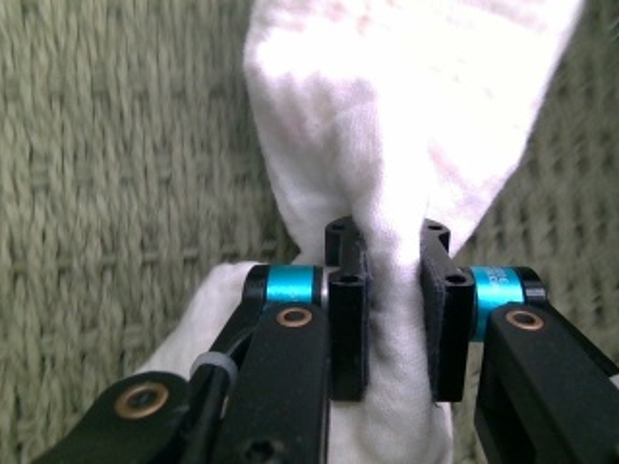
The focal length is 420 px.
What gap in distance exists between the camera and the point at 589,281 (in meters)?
0.130

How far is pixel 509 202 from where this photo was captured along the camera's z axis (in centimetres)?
12.9

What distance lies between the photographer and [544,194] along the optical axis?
5.14 inches

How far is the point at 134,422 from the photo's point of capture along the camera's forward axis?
0.172 feet

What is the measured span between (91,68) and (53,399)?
0.288 feet

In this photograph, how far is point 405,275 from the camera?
0.088 meters

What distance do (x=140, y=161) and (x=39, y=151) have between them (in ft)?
0.084

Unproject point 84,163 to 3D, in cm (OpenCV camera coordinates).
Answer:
(-5.9, -1.8, 11.6)

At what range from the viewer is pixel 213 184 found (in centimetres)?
11.9

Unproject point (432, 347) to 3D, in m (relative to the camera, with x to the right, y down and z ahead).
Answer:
(0.025, 0.023, 0.082)

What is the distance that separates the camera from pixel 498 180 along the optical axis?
0.347ft

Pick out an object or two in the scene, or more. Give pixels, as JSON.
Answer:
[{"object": "cloth", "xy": [397, 116]}]

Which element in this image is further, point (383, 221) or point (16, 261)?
point (16, 261)

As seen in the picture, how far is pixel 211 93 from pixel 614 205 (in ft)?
0.440

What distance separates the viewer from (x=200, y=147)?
0.120 m

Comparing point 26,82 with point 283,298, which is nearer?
point 283,298

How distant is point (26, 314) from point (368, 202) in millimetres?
91
